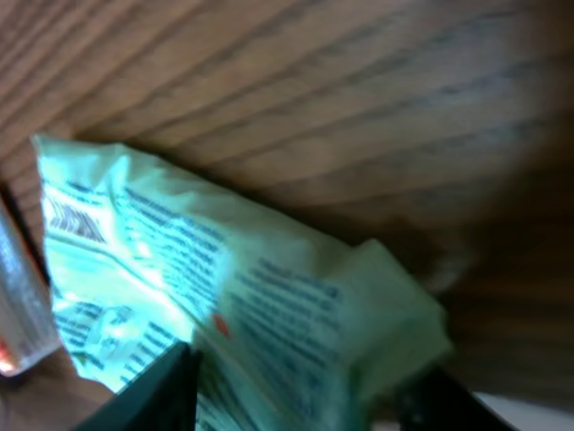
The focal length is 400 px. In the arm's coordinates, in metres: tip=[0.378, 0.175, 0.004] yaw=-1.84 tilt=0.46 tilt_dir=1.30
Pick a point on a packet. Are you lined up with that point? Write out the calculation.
Packet: pixel (184, 265)
Where the gripper would land: (306, 364)
Offset right in the image ~ -0.028 m
Offset up in the image ~ 0.023 m
Image right, in the arm's axes = (cos(yaw), sin(yaw)) = (cos(-1.84), sin(-1.84)) = (-0.266, -0.964)
Image up, in the arm's axes = (-sin(yaw), cos(yaw)) = (0.964, -0.266)
Move = offset right * image right + offset up * image up = -0.028 * (-0.266, -0.964) + 0.023 * (0.964, -0.266) = (0.030, 0.021) m
Target = tip + move = (0.378, 0.175) + (0.030, 0.021) = (0.408, 0.196) m
Distance to move = sqrt(0.030**2 + 0.021**2) = 0.037 m
Lined up (within 0.02 m)? 0.037 >= 0.02, so no
